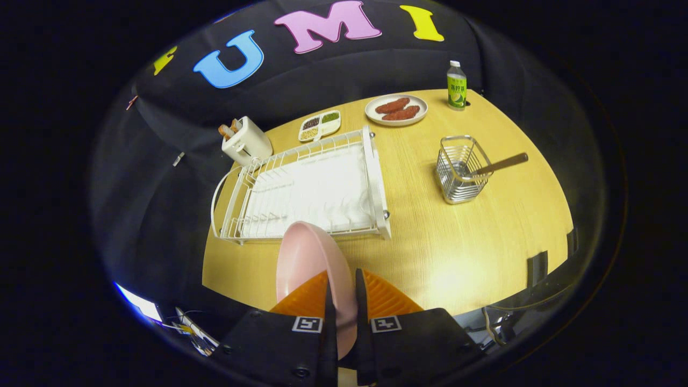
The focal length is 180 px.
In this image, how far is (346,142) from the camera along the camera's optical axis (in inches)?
18.15

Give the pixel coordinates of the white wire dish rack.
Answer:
(312, 188)

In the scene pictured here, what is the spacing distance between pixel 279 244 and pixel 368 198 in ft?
0.810

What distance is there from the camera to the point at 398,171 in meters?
0.379

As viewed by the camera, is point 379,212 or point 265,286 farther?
point 265,286

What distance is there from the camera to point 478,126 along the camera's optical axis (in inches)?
14.32

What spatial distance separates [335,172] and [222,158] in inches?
31.97

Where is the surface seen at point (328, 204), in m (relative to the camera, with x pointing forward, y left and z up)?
(0.385, 0.044, -0.010)

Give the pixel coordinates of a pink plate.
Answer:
[309, 258]

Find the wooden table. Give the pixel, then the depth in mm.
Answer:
(441, 253), 264 mm

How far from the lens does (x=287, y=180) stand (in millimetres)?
470

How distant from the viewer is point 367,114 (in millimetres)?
480

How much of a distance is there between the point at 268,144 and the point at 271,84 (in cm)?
32.8

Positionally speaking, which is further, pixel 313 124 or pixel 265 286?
pixel 313 124

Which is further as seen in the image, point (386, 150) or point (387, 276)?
point (386, 150)

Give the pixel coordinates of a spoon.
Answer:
[497,164]

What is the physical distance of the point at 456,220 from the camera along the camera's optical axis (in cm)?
28.1

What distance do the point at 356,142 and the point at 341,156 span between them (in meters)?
0.062

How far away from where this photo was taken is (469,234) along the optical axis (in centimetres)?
25.7

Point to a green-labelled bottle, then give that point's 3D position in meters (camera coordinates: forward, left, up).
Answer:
(457,86), at (0.325, -0.317, 0.380)

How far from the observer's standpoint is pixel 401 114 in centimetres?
44.5

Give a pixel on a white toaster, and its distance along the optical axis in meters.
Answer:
(245, 142), 0.463 meters

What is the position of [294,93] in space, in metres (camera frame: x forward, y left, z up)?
(0.588, 0.227, 0.520)
